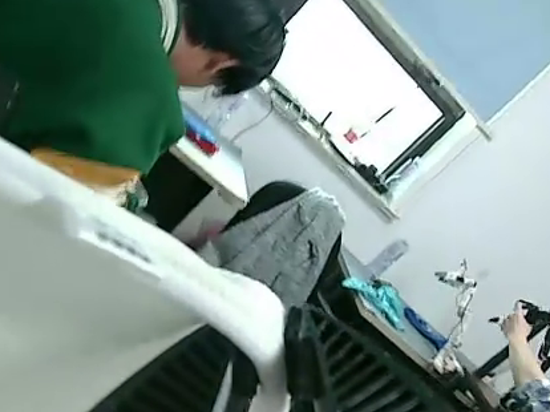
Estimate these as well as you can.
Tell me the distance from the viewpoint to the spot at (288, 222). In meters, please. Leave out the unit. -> 2.025
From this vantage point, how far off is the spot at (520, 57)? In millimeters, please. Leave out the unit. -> 2762
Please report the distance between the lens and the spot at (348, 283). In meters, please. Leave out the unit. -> 2.183
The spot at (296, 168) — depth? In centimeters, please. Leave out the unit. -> 299.5
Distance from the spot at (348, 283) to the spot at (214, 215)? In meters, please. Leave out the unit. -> 0.690
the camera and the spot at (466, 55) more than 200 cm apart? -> yes
